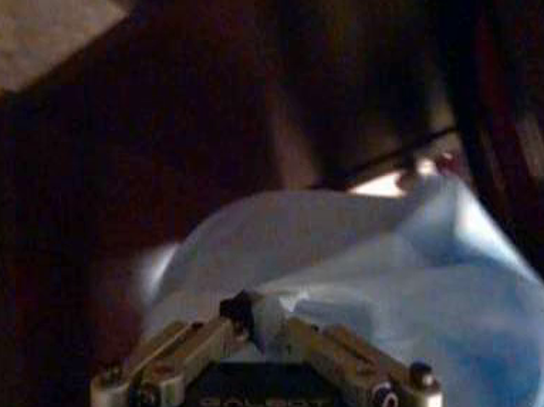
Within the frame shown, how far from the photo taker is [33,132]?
1.974 ft

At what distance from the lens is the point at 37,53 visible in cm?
75.9

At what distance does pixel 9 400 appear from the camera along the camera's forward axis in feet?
1.744

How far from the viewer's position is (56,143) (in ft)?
2.032

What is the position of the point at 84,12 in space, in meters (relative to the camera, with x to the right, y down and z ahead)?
(-0.388, -0.298, 0.903)

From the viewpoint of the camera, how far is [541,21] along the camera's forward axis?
1.330 feet

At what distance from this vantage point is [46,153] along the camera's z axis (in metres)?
0.605

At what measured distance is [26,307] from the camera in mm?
550

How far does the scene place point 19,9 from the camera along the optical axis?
0.739m

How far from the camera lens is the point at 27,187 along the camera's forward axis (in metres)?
0.579

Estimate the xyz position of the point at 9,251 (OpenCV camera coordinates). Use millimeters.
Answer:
(-332, 46, 557)
